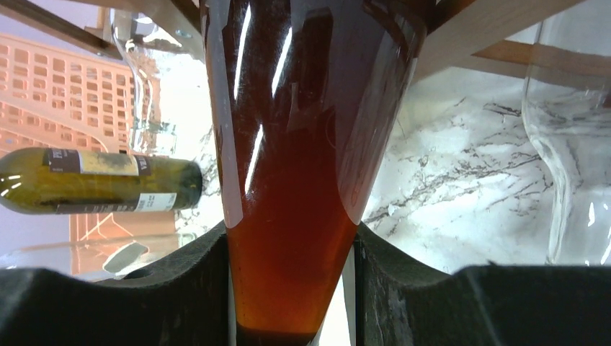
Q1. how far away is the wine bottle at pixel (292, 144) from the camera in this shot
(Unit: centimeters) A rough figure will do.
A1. about 8 centimeters

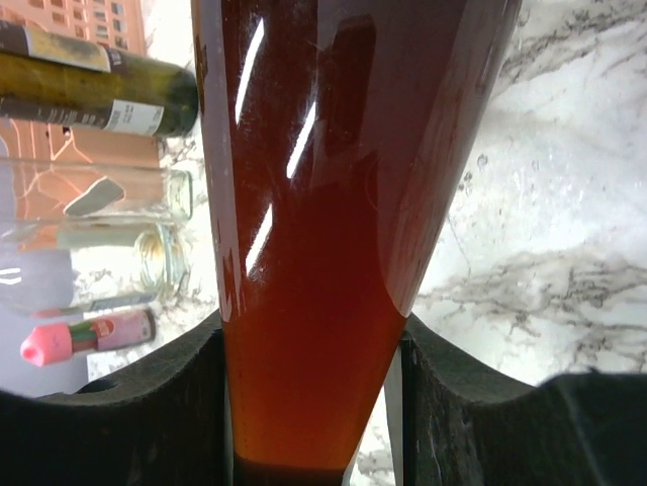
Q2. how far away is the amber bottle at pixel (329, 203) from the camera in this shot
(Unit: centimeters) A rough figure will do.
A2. about 8 centimeters

